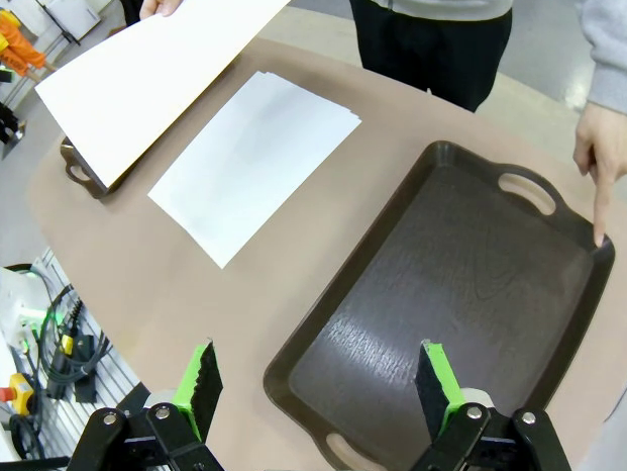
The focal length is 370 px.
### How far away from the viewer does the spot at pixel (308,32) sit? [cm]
178.7 cm

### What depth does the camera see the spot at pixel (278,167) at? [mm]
529 mm

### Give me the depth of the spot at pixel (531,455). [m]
0.068 m

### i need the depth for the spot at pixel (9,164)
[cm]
242.5 cm

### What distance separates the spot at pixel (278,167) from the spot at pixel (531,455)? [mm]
497 mm

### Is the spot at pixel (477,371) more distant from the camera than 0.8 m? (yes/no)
no

